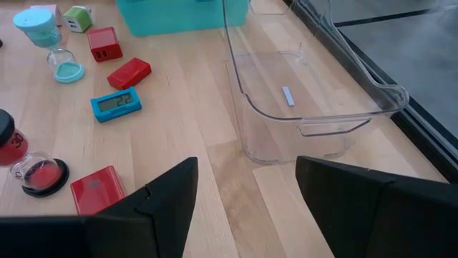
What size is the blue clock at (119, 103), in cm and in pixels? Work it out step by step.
Real span ≈ 6.2 cm
Edge pixels: (93, 111), (138, 98)
Span in the image = √((138 - 93)² + (111 - 98)²) = 47 px
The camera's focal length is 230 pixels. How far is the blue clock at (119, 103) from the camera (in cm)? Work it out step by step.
Distance from the camera = focal length · real span / span in the image = 230 · 6.2 / 47 = 30.3 cm
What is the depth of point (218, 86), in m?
0.380
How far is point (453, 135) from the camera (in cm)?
142.8
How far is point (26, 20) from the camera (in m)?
0.295
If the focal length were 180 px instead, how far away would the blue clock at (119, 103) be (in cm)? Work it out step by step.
Distance from the camera = focal length · real span / span in the image = 180 · 6.2 / 47 = 23.7 cm
